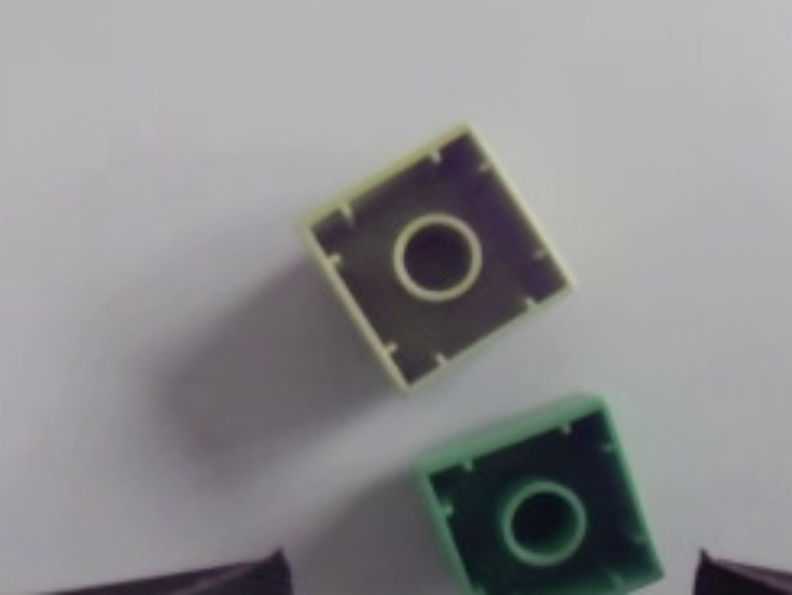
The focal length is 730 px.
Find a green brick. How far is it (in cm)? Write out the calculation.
Pixel: (525, 486)
Endpoints: (444, 556), (631, 484)
Span in the image = √((631 - 444)² + (556 - 484)²) = 200 px
Physical span ≈ 3.2 cm
Distance from the camera = focal length · physical span / span in the image = 730 · 3.2 / 200 = 11.7 cm
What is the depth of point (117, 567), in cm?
12.6
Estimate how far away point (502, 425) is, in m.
0.133
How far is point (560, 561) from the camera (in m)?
0.117
